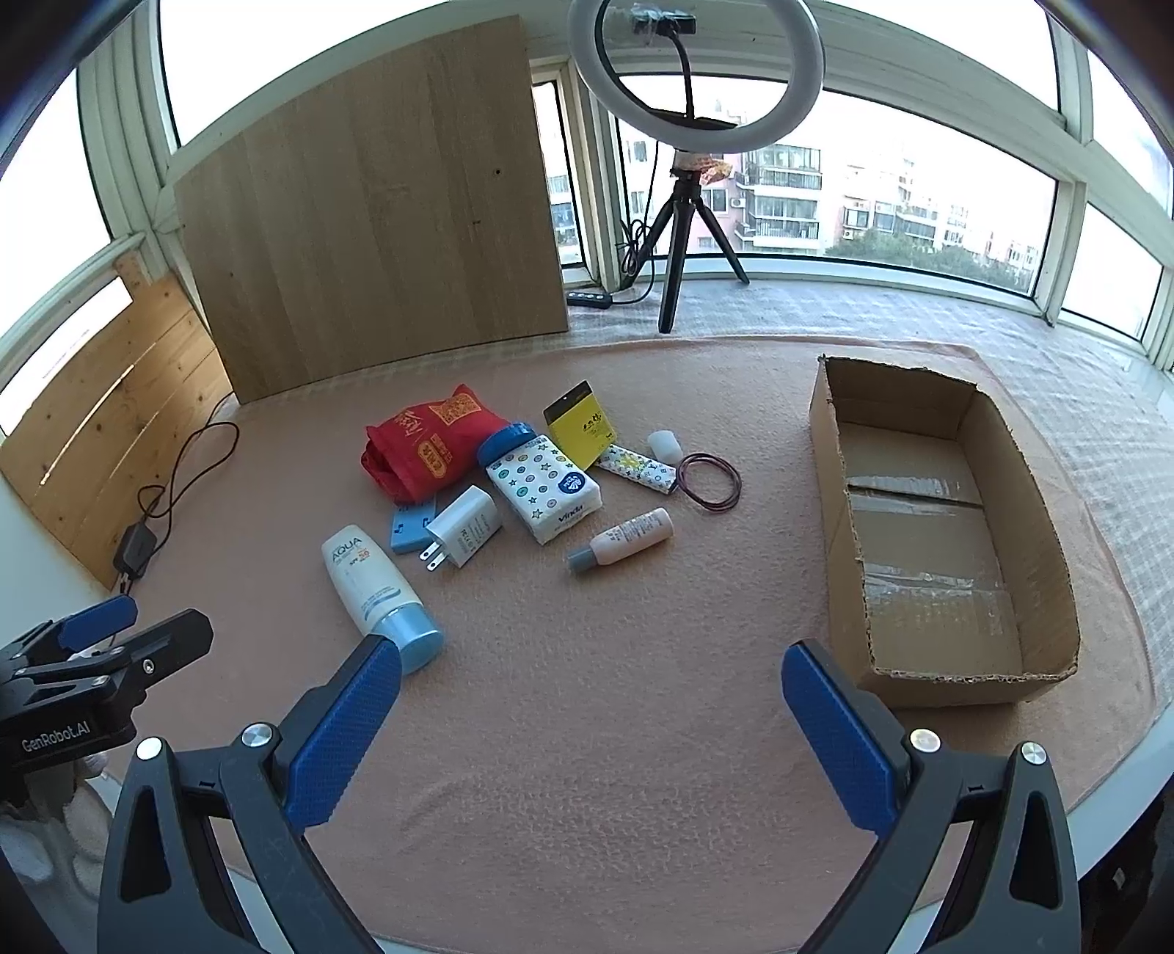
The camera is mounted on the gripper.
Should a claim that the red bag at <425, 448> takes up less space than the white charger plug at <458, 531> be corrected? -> yes
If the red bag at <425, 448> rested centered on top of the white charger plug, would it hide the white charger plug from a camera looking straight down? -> yes
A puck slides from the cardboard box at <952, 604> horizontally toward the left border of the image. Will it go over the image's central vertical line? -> yes
